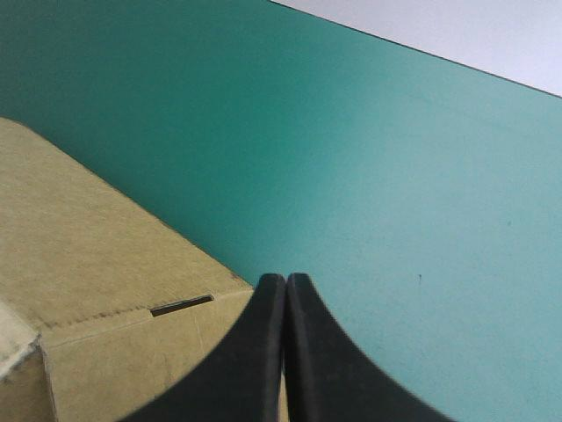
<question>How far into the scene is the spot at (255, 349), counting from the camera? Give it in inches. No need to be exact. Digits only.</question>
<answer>3</answer>
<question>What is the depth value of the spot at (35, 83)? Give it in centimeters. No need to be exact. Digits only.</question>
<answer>49</answer>
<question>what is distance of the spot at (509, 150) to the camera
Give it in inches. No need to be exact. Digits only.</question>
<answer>15</answer>
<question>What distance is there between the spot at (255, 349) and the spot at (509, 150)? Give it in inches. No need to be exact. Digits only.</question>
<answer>15</answer>
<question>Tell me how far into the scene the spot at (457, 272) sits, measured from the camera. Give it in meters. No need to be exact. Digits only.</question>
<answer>0.35</answer>
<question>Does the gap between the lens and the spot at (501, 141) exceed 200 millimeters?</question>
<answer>Yes.</answer>
